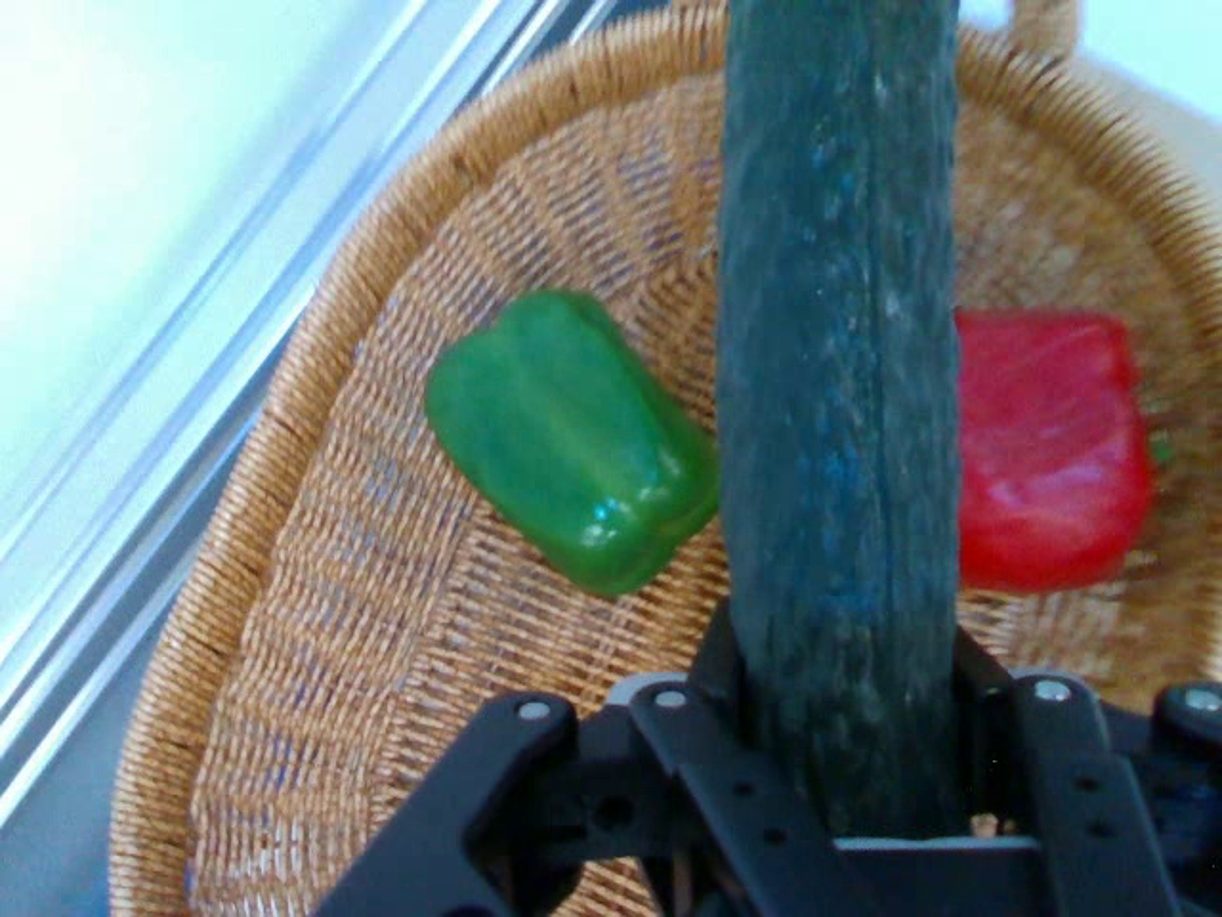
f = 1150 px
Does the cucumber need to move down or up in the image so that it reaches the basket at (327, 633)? down
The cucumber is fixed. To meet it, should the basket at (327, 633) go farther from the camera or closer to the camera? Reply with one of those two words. closer
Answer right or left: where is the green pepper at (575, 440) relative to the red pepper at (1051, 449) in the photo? left
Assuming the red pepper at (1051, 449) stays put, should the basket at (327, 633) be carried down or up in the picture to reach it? up
